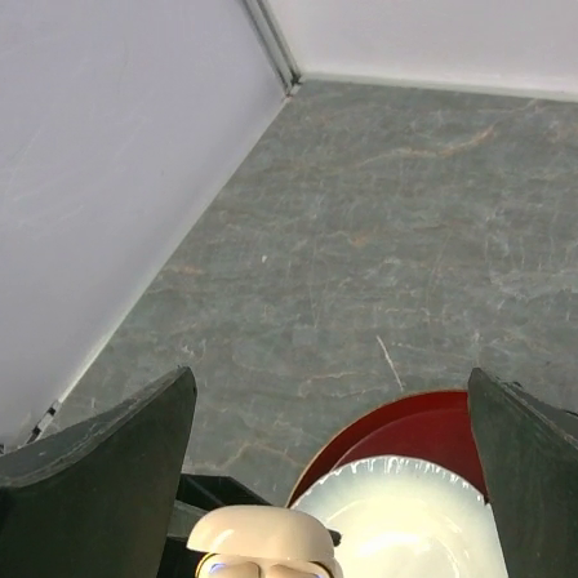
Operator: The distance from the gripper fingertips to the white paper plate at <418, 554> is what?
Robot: around 12 inches
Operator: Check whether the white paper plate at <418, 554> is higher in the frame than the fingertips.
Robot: no
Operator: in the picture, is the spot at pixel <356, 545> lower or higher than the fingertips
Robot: lower
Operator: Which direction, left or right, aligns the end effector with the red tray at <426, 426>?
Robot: right
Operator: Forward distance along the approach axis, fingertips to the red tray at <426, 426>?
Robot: around 5 inches
